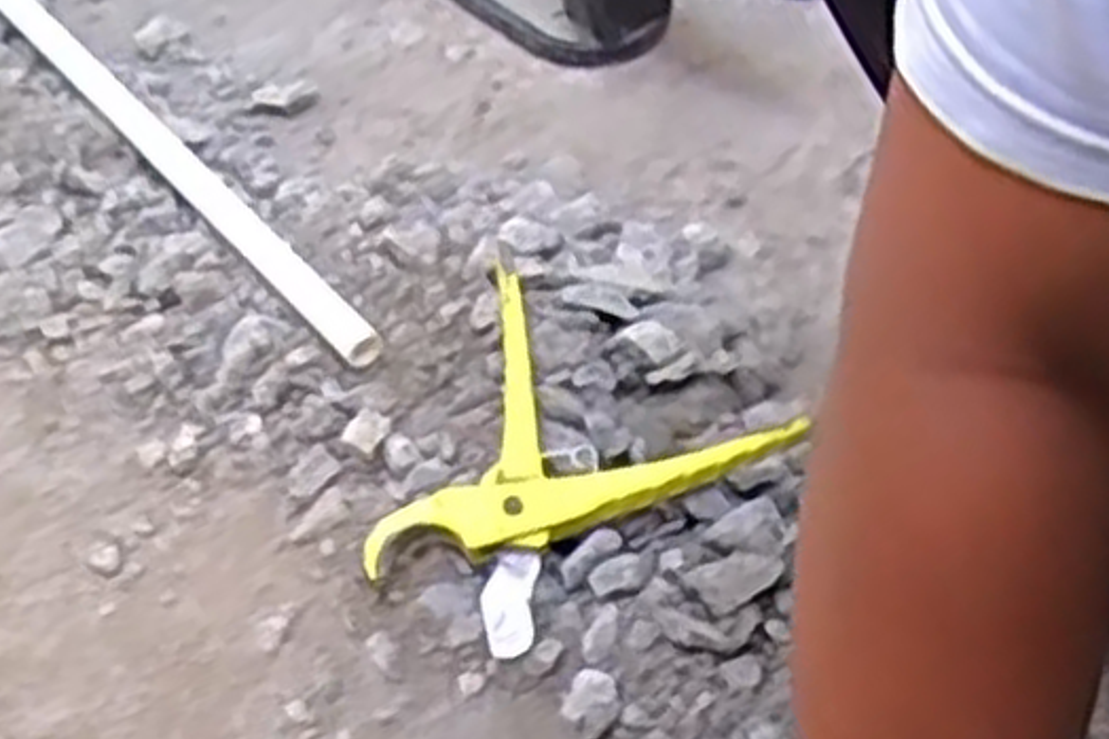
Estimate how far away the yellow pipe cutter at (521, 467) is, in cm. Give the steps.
Opposite edges: (495, 273), (809, 431)
Physical size across the view ≈ 15.8 cm
Size in the image = √((809 - 495)² + (431 - 273)²) = 352 px
Focal length ≈ 1480 px
Distance = focal length × physical size / size in the image = 1480 × 15.8 / 352 = 66.4 cm
